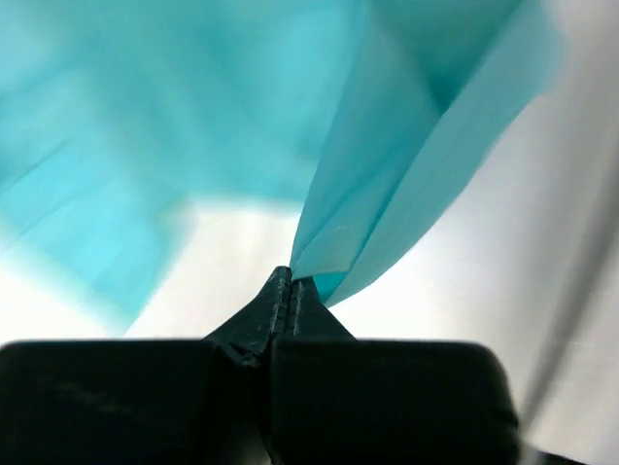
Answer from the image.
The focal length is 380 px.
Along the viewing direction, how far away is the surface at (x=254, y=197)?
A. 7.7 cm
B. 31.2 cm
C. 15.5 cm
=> B
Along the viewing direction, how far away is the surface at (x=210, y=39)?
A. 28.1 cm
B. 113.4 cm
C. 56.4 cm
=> A
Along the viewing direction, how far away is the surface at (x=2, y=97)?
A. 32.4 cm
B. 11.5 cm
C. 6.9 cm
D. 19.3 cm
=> A
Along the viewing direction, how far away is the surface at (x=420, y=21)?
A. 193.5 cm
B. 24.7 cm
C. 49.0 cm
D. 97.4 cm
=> B
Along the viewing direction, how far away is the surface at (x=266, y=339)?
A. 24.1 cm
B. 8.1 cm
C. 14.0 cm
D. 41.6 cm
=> B
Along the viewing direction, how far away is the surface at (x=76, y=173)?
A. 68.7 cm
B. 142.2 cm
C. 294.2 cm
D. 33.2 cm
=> D
